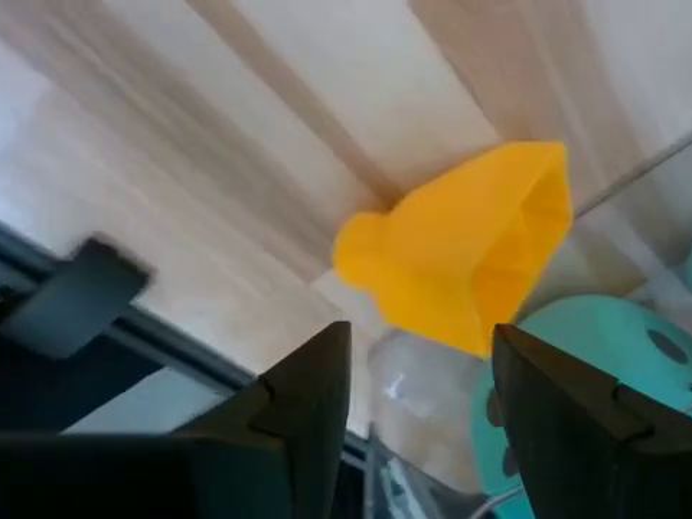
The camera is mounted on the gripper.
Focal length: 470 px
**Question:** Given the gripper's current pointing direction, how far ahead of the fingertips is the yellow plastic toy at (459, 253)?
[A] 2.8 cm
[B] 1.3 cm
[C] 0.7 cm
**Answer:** [A] 2.8 cm

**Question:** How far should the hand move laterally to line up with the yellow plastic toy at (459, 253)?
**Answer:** right: 1.2 cm

